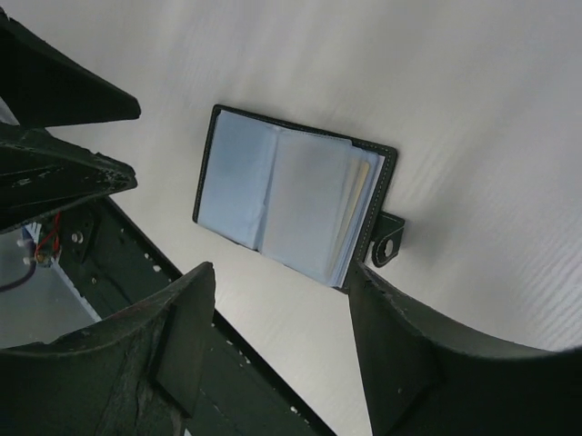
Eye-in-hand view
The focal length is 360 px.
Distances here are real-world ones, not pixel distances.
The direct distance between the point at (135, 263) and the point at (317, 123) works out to 10 inches.
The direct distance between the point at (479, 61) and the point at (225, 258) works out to 9 inches.
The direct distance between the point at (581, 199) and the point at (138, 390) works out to 8 inches.
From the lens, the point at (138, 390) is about 3 inches away.
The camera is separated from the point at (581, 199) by 7 inches.
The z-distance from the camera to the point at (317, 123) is 10 inches.
